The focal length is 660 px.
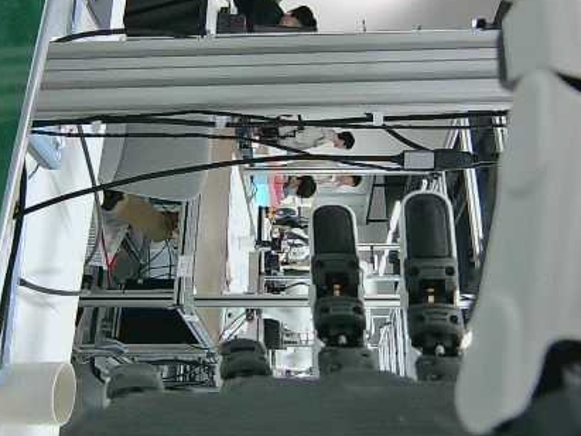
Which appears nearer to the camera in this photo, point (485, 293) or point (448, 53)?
point (485, 293)

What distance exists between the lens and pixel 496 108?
0.53 metres

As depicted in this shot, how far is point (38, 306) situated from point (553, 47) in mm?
1039

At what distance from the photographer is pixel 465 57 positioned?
518 millimetres

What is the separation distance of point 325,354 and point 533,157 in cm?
15.0

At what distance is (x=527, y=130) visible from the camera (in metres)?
0.10

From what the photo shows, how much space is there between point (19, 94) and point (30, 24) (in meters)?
0.04

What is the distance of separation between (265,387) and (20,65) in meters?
0.30

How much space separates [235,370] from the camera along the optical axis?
232mm

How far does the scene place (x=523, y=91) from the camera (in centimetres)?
10.4

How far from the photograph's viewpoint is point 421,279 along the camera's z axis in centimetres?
23.6

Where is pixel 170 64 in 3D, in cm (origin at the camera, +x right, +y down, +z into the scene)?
(-9.8, -12.6, 53.2)

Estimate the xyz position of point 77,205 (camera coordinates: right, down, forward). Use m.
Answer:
(-0.394, -0.022, 1.204)

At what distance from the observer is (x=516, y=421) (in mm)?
80

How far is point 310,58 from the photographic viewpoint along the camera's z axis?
52.6 cm

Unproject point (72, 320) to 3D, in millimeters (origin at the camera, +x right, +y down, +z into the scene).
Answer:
(-395, 186, 1188)

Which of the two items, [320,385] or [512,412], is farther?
[320,385]

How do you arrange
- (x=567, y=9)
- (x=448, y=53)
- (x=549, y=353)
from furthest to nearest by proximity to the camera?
1. (x=448, y=53)
2. (x=567, y=9)
3. (x=549, y=353)

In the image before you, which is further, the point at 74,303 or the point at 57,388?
the point at 74,303

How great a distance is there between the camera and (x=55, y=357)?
1100 millimetres

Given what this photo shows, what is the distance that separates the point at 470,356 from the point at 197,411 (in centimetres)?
4.0

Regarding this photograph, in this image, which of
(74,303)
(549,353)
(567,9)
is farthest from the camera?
(74,303)

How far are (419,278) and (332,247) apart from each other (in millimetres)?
35
